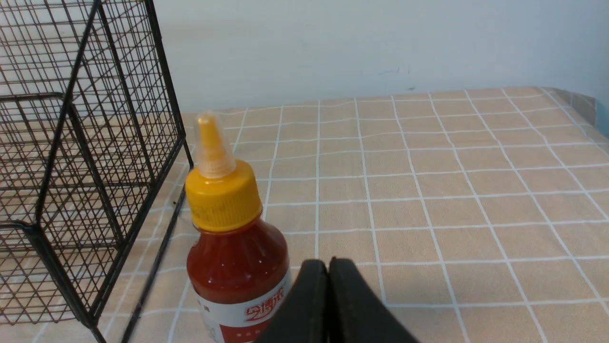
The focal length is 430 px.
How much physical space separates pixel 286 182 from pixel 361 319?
374 millimetres

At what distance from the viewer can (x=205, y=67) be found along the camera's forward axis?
57.9 cm

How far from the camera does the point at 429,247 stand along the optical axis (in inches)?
14.26

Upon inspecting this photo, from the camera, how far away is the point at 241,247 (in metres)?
0.20

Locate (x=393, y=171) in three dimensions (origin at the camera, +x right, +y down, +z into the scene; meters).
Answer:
(0.084, -0.009, 0.457)

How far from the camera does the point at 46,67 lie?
551mm

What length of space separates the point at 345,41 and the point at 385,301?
0.36m

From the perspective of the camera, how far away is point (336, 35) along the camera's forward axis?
55.9 cm

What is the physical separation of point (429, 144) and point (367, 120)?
3.67 inches

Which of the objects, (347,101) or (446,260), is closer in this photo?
(446,260)

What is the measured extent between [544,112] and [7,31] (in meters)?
0.67

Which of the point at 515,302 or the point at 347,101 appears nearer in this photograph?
the point at 515,302

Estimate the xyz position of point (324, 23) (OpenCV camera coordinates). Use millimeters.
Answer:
(13, -198, 549)

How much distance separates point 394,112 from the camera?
568mm

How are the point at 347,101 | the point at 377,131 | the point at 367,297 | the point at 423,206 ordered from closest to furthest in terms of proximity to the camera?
1. the point at 367,297
2. the point at 423,206
3. the point at 377,131
4. the point at 347,101

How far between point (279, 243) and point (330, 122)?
0.36 metres

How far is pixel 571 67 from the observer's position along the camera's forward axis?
0.59m

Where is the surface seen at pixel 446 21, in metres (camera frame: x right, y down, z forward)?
(0.169, -0.200, 0.551)

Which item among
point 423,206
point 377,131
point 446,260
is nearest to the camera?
point 446,260

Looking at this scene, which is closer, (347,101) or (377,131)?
(377,131)

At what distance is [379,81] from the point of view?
0.60 meters

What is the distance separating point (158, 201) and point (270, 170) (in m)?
0.12

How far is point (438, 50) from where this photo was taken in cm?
57.5
